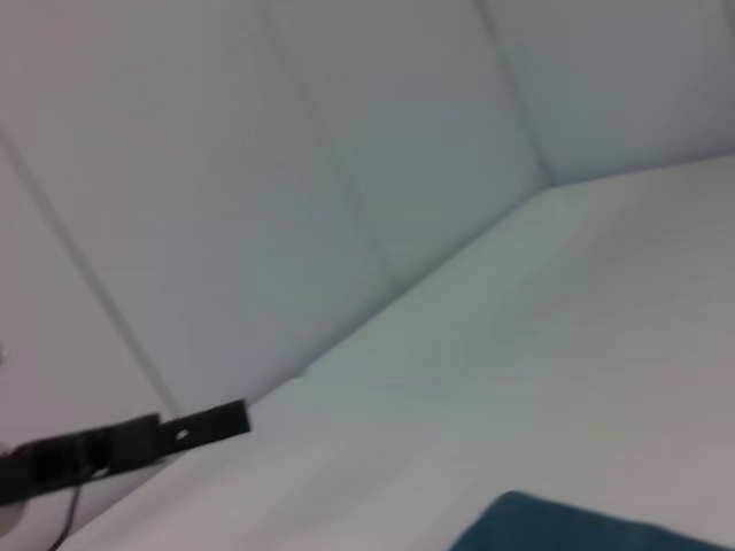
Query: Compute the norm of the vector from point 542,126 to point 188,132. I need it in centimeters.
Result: Looks like 60.9 cm.
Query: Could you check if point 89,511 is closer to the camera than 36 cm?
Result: no
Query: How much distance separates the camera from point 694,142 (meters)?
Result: Around 1.007 m.
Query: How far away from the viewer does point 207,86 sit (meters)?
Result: It's roughly 0.871 m from the lens.
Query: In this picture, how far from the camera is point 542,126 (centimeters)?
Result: Close to 118.2 cm.
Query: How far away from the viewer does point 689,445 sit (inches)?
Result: Somewhere near 18.6 in.
